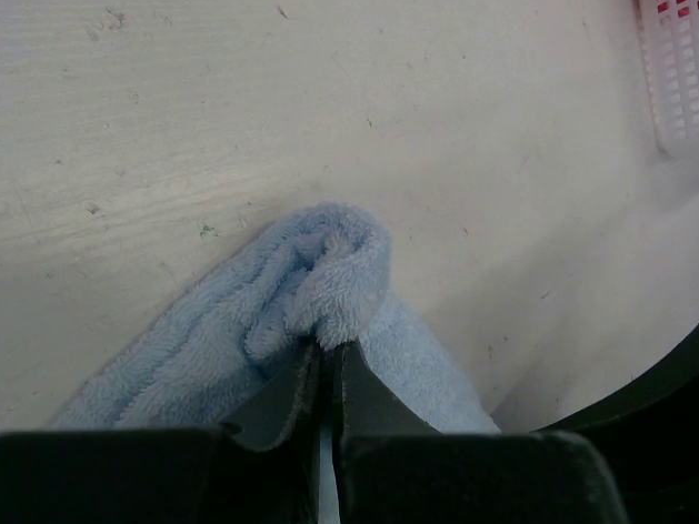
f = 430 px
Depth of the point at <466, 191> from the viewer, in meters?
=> 0.222 m
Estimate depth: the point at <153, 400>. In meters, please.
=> 0.124 m
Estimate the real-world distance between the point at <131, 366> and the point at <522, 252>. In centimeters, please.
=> 20.9 cm
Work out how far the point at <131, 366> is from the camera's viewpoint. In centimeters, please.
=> 12.5 cm
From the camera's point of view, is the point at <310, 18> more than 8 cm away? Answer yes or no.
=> yes
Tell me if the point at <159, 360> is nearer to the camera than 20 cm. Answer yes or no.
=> yes
